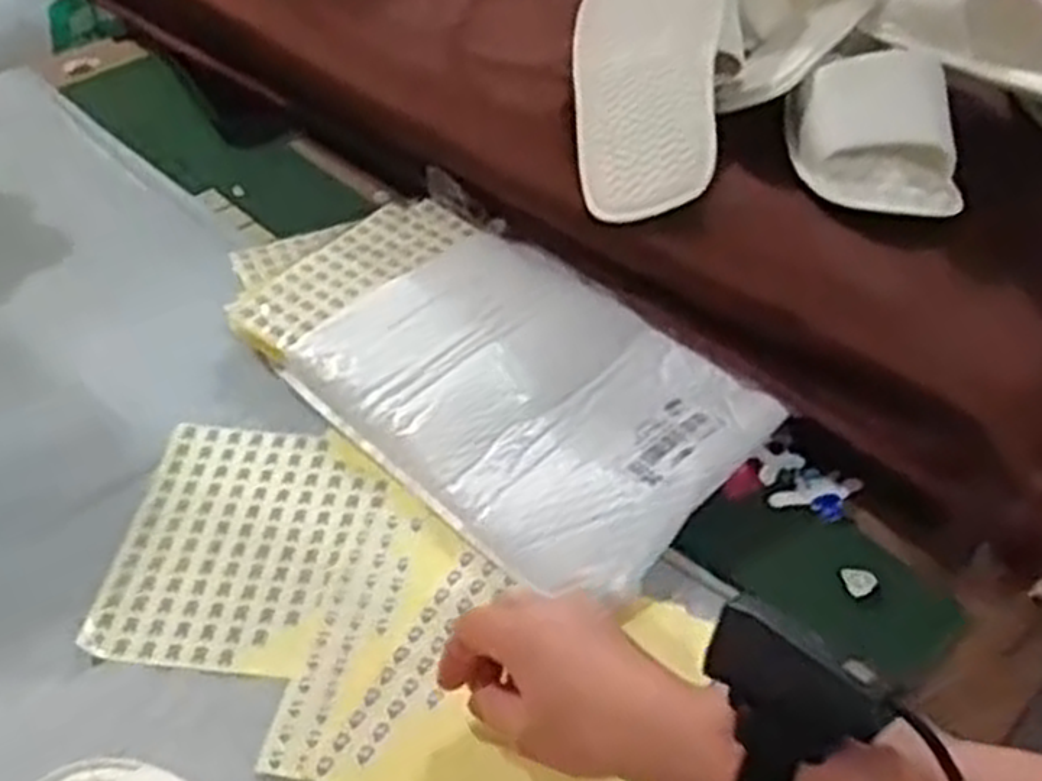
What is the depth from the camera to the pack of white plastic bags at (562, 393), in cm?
69.4
